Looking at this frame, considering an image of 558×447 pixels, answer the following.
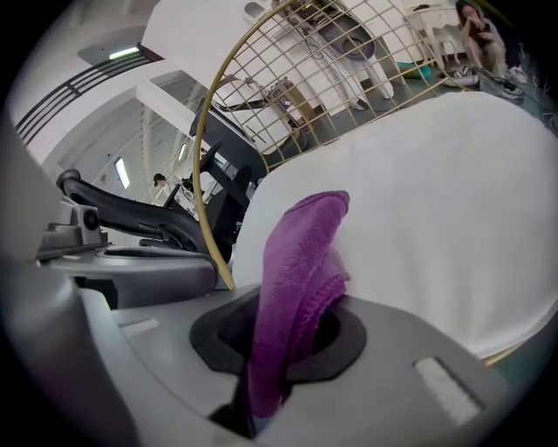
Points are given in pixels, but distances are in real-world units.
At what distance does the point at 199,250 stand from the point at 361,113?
1.617 m

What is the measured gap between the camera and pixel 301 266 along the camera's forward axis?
0.211ft

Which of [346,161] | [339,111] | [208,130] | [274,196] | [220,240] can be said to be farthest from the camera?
[339,111]

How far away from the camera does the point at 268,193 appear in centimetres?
21.4

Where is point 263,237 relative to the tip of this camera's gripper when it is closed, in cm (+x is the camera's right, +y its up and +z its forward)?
(-1.7, 3.4, 5.9)

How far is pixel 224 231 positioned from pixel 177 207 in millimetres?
590

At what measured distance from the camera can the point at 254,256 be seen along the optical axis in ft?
0.516

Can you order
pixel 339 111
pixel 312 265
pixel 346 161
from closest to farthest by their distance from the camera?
pixel 312 265 < pixel 346 161 < pixel 339 111

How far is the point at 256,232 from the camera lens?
0.581ft

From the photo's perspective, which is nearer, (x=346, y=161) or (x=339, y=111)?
(x=346, y=161)

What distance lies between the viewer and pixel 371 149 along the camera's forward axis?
0.463 ft

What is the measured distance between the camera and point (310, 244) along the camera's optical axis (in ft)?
0.226

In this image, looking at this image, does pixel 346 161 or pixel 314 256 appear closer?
pixel 314 256

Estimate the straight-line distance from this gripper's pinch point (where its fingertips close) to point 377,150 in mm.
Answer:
196

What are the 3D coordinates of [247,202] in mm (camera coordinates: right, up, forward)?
(-153, 91, 555)

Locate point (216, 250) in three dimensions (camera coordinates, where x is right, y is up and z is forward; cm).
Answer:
(-9.5, -3.9, 17.7)

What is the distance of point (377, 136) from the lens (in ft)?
0.473

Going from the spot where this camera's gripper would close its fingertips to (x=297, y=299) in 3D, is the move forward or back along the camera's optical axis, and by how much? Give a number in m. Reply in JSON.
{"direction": "back", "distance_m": 0.045}

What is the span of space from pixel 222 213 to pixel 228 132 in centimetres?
96.4

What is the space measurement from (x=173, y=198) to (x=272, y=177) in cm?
90.4

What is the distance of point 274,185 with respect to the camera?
219mm

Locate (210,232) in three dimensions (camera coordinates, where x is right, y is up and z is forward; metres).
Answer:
(-0.113, -0.015, 0.191)

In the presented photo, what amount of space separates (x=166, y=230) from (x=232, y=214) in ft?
0.929

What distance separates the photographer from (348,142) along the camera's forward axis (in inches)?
7.08

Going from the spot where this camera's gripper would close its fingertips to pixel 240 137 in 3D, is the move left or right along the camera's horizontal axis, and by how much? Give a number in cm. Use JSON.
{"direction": "left", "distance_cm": 38.0}

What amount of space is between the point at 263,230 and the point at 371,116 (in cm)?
135.3

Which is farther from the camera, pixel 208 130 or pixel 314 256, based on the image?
pixel 208 130
